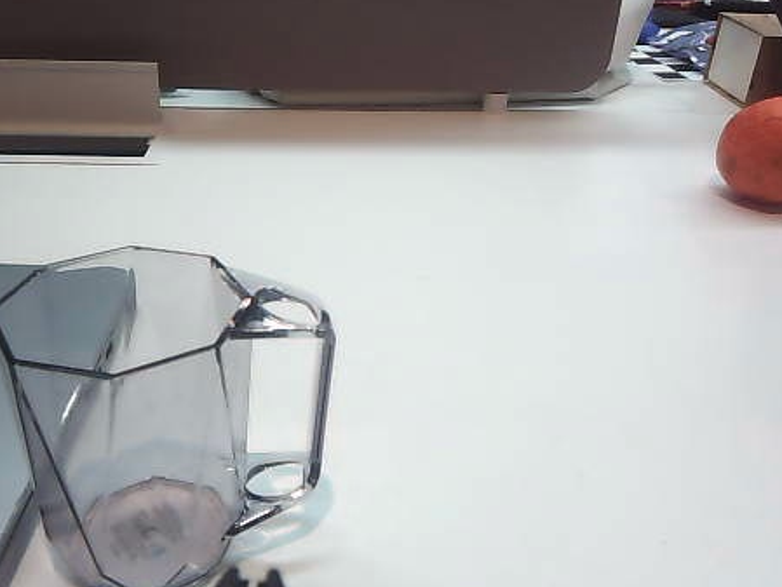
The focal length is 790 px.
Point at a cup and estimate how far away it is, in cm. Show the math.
Position in the image: (128, 344)
Opposite edges: (139, 248), (223, 555)
Size in pixels = √((223 − 139)² + (555 − 248)²) = 318 px
Actual size ≈ 11.4 cm
Depth = focal length × actual size / size in pixels = 790 × 11.4 / 318 = 28.3 cm
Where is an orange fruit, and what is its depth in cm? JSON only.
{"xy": [777, 148], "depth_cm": 56.5}
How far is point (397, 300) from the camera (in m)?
0.461
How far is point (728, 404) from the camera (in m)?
0.382
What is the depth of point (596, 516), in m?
0.315
